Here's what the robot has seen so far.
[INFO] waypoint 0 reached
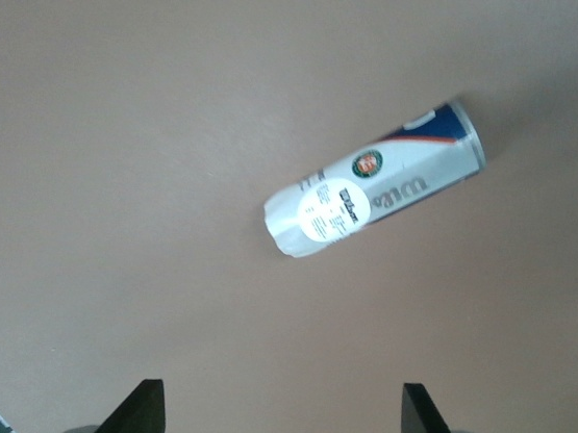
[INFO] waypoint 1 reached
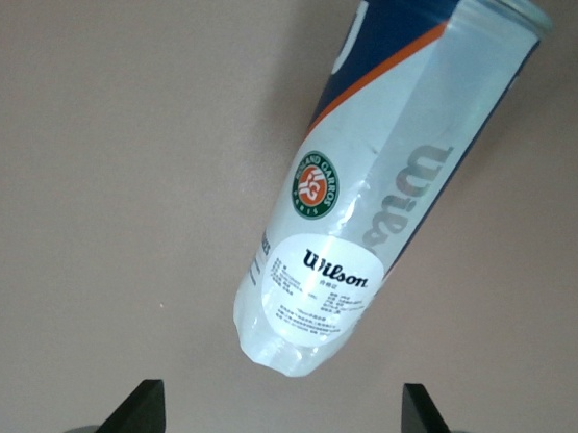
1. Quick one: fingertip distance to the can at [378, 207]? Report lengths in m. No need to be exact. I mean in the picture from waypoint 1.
0.09
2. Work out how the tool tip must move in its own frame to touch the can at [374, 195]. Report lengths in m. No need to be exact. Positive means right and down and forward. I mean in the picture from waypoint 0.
[0.07, -0.10, 0.22]
